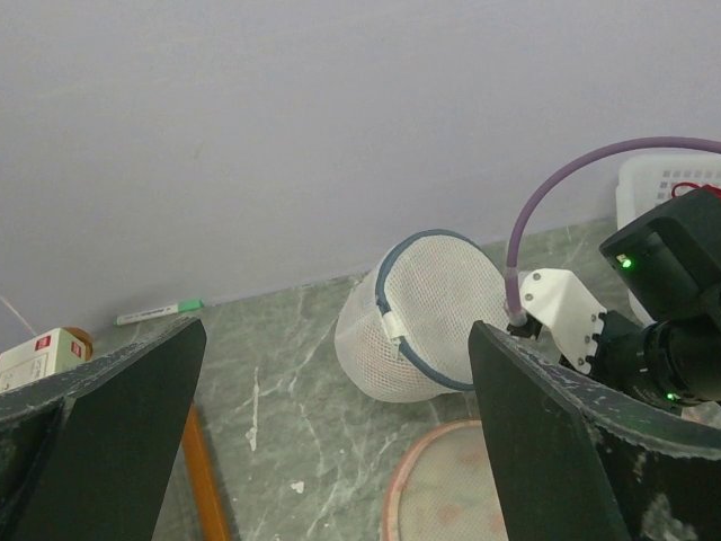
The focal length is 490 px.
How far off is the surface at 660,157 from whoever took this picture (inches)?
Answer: 21.9 inches
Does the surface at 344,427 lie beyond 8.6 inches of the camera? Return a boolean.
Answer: true
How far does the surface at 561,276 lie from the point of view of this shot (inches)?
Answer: 14.4 inches
